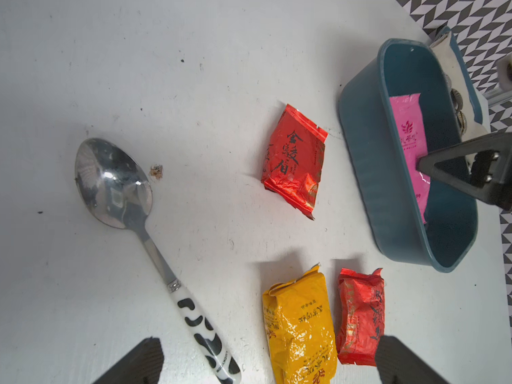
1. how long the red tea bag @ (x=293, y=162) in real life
86mm
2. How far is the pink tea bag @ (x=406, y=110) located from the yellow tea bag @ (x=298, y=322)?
269mm
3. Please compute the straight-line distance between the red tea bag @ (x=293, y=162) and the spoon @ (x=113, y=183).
143mm
